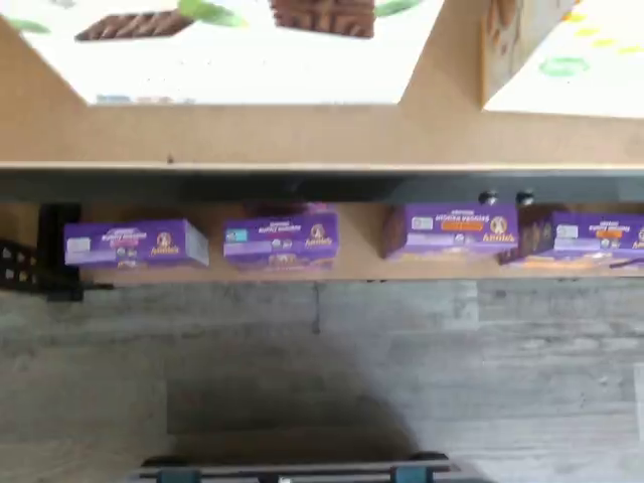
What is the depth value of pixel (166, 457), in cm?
It's 86.9 cm away.
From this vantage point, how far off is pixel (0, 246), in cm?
Maybe 70.7 cm.
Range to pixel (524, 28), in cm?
Around 23.4 cm.
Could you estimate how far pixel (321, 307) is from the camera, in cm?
It's 99.9 cm away.
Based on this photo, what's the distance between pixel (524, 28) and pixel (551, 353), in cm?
It's about 85.8 cm.
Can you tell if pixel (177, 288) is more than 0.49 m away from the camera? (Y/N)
Y.
